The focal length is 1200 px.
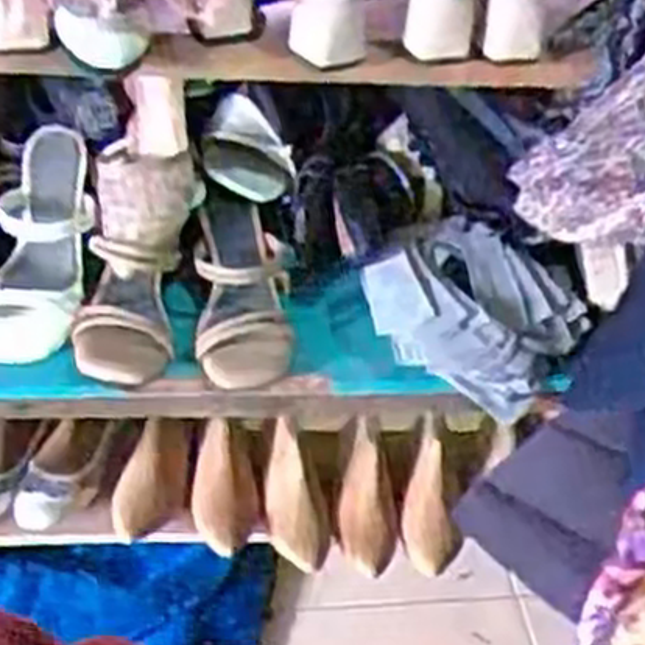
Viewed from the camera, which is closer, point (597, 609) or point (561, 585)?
point (597, 609)

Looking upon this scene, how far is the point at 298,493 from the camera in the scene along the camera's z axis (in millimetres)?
1352

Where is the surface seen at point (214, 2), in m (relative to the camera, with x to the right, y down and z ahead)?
(-0.083, -0.243, 0.915)

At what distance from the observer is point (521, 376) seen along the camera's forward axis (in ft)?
3.367

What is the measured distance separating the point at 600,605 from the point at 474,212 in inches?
14.86

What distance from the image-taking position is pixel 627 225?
88.4cm

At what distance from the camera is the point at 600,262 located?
1063 millimetres

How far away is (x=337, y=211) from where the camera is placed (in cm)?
106.3

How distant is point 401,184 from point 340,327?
0.476 ft

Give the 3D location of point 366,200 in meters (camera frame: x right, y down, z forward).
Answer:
(0.041, -0.114, 1.132)

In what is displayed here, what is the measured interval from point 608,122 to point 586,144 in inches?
0.91

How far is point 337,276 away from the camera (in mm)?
1101

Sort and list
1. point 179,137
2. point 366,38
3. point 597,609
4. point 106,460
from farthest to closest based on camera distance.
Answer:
point 106,460
point 179,137
point 366,38
point 597,609

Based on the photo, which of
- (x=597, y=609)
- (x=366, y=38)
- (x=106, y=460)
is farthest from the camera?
(x=106, y=460)

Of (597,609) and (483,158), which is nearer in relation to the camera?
(597,609)

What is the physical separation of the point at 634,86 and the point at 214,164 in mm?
396

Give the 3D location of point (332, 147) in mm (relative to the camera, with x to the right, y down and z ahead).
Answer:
(9, -165, 1140)

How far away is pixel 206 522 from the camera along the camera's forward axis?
134.9 cm

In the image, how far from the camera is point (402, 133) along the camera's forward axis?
1.165 m

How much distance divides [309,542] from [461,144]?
0.472m

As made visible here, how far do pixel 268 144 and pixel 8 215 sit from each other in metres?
0.243

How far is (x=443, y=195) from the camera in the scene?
112.8 centimetres

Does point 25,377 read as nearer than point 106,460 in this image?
Yes
